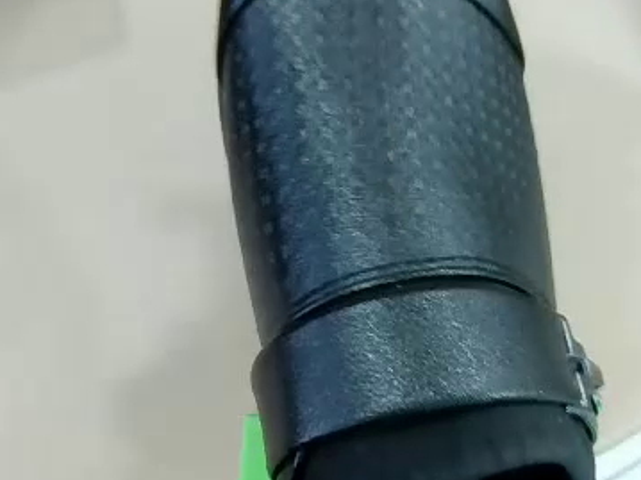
depth at the point at (x=283, y=352):
111 millimeters.
front-most of the point at (x=136, y=141), the point at (x=325, y=302):
The point at (x=325, y=302).
farther from lens, the point at (x=99, y=446) or the point at (x=611, y=316):
The point at (x=611, y=316).
proximity winner the point at (x=120, y=223) vs the point at (x=515, y=207):
The point at (x=515, y=207).
Euclidean distance the point at (x=515, y=207) to the point at (x=136, y=141):
225 millimeters.
